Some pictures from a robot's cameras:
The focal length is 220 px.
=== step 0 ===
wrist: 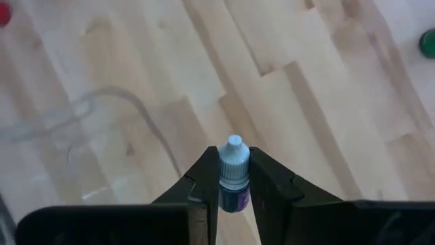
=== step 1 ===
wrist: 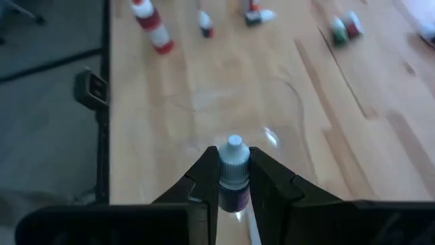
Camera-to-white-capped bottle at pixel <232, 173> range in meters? ~0.096 metres.
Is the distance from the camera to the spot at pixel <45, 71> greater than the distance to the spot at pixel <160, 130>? Yes.
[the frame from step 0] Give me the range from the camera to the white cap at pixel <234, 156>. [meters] ~0.098 metres.
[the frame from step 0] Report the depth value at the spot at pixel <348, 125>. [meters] ~0.248 metres.
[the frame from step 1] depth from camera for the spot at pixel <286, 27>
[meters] ~0.365 metres.
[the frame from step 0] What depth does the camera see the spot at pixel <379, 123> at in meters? ~0.246 metres.
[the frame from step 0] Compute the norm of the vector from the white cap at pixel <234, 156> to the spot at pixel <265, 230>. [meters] ~0.032 metres.
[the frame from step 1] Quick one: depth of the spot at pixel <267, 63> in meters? ~0.345 metres.
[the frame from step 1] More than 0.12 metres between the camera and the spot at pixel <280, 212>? No.
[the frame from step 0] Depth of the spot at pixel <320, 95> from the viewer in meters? ~0.249 metres.
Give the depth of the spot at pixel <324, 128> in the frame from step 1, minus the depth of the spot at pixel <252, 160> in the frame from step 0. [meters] 0.197 metres.
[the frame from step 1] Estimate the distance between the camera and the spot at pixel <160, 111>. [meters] ~0.350 metres.
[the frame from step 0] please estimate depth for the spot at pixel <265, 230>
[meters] ~0.082 metres.
